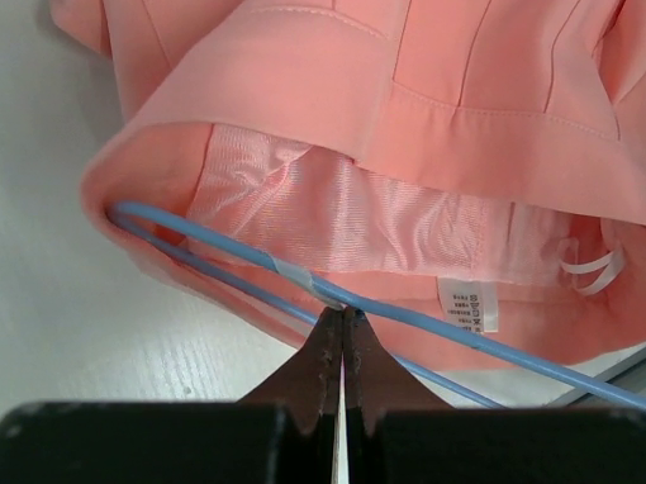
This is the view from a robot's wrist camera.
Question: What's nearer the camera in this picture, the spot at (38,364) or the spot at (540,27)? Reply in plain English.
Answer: For the spot at (38,364) versus the spot at (540,27), closer to the camera is the spot at (38,364).

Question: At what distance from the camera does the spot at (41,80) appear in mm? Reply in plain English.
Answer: The depth at the spot at (41,80) is 171 mm.

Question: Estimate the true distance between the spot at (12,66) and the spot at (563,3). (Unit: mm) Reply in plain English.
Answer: The real-world distance between the spot at (12,66) and the spot at (563,3) is approximately 221 mm.

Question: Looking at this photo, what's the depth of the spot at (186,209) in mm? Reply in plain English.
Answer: The depth of the spot at (186,209) is 177 mm.

